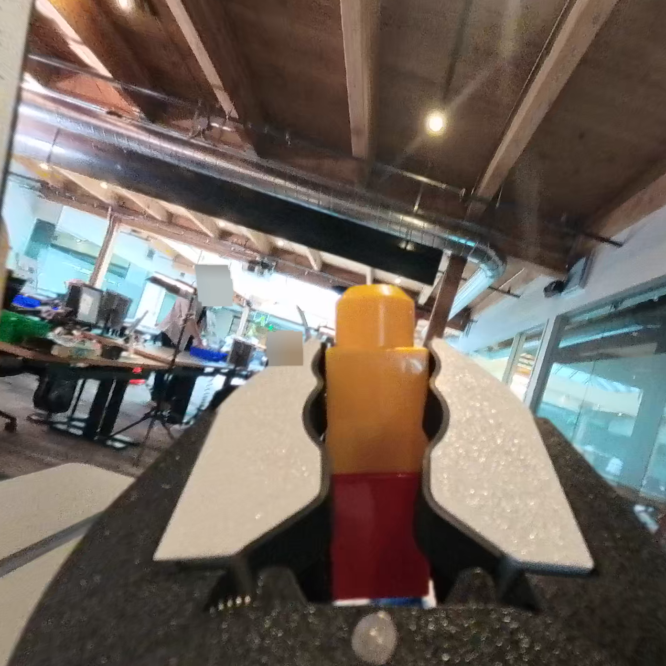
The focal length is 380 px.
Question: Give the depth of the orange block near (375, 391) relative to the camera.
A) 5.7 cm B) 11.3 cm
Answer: B

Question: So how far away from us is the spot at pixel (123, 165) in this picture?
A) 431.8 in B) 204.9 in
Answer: B

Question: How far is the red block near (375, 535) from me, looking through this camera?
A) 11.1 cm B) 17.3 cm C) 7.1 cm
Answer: A

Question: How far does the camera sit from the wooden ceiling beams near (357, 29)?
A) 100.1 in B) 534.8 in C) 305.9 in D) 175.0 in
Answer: A

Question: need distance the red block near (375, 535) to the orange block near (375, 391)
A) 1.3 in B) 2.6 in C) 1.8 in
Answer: C

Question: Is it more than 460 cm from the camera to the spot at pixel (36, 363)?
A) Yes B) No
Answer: B

